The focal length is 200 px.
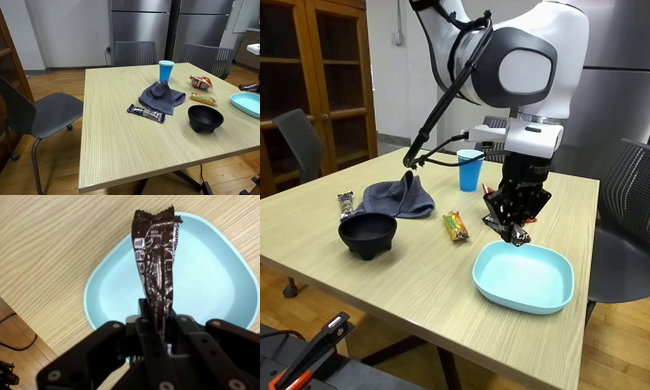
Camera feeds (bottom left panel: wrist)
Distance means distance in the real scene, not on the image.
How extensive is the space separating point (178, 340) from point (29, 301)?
22.6 cm

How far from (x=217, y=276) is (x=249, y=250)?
0.155 ft

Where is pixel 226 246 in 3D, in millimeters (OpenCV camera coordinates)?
(105, -50, 224)

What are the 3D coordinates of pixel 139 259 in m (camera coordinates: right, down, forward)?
(0.006, -0.022, 0.133)

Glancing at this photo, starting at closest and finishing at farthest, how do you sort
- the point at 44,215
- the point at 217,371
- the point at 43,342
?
1. the point at 217,371
2. the point at 44,215
3. the point at 43,342

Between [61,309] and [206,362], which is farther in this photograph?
[61,309]

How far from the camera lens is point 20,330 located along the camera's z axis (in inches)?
43.68

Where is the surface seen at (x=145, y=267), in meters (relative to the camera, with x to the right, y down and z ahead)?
(0.010, -0.017, 0.133)

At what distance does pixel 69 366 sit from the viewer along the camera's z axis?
0.086 metres

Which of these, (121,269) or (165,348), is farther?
(121,269)

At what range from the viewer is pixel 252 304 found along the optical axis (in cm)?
24.5

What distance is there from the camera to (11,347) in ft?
3.741

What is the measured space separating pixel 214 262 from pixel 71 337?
22.1 cm

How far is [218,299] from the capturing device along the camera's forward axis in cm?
27.0

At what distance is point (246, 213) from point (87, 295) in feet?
0.691

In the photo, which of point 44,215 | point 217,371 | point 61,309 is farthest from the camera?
point 61,309

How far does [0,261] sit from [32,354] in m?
1.086

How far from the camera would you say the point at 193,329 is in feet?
0.387

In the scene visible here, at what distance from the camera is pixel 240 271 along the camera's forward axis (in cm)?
23.8

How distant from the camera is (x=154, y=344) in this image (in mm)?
96

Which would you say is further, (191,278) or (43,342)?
(43,342)

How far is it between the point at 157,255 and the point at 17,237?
20.4 cm

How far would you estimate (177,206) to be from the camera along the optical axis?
23.6 cm
